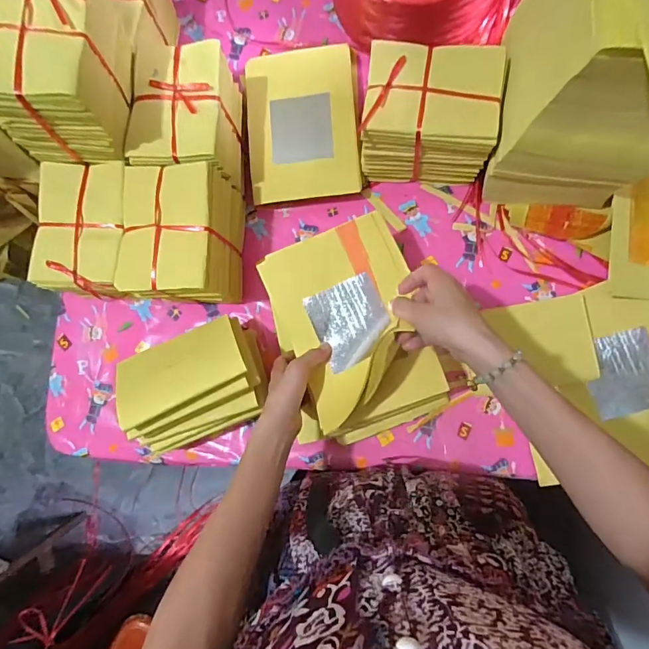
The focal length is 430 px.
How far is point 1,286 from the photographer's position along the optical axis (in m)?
1.435

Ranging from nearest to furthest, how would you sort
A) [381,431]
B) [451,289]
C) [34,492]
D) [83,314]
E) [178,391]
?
[451,289]
[178,391]
[381,431]
[83,314]
[34,492]

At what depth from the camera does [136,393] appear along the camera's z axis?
0.527 metres

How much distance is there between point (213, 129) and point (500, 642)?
57.8cm

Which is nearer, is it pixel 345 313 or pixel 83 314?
pixel 345 313

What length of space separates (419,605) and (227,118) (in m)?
0.590

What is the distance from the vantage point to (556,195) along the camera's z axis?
605 millimetres

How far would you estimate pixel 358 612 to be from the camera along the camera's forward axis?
0.259 metres

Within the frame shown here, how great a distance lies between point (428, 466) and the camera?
0.587m

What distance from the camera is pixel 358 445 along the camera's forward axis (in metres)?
0.603

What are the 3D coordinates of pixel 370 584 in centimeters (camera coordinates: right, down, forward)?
(3.0, 17.0, 28.3)

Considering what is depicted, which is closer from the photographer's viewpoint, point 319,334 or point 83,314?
point 319,334

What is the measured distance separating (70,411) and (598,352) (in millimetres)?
767

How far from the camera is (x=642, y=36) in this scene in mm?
335

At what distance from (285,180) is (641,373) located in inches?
21.82

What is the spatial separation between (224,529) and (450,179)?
52.8 cm

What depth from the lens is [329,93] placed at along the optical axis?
2.079ft

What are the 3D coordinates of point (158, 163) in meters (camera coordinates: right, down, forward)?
(-0.214, -0.208, 0.556)

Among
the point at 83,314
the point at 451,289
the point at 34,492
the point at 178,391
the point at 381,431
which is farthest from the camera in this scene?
the point at 34,492

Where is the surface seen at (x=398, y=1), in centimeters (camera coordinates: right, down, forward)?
(10.3, -44.9, 59.9)

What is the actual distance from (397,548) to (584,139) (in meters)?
0.439

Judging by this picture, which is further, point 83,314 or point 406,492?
point 83,314

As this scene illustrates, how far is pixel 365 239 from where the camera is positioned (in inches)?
21.49
